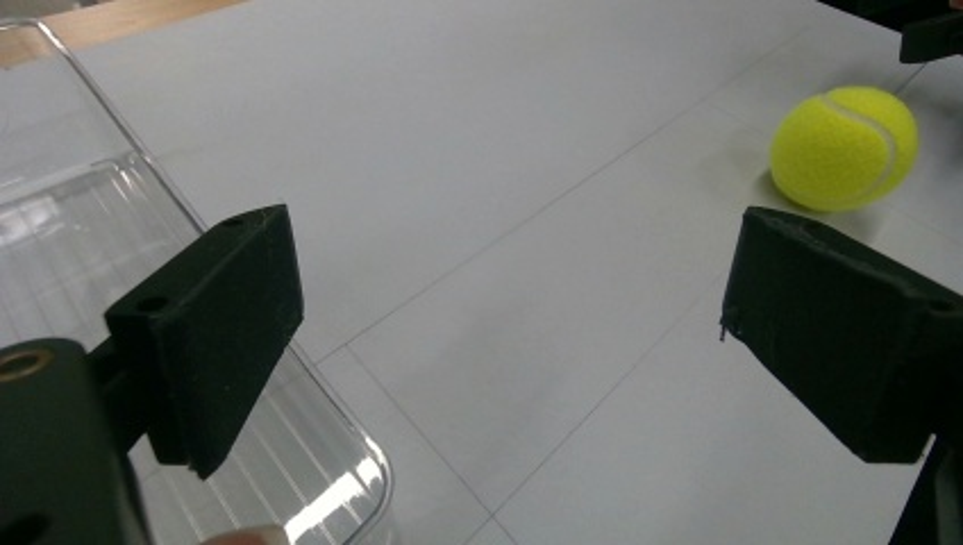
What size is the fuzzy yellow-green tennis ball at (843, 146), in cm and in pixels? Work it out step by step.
Real span ~ 6.4 cm
Opposite edges: (843, 89), (843, 210)
Span in pixels = 210 - 89 = 121 px
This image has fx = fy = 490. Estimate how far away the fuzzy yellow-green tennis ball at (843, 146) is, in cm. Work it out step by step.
Depth = focal length * real span / span in pixels = 490 * 6.4 / 121 = 25.9 cm
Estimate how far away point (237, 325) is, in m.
0.076
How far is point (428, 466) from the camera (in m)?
0.186
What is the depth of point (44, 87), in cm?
30.1
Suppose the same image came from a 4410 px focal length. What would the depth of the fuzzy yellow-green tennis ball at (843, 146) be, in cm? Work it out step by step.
Depth = focal length * real span / span in pixels = 4410 * 6.4 / 121 = 233.3 cm
